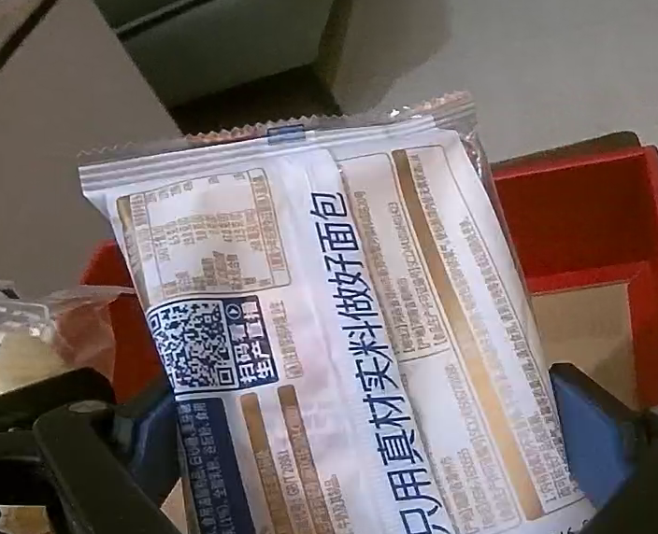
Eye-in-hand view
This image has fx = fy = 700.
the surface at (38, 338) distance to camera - 17.0 cm
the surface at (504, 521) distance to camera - 11.6 cm
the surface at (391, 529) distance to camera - 11.4 cm
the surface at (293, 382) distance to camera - 12.5 cm
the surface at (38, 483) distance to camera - 8.6 cm
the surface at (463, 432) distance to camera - 12.4 cm
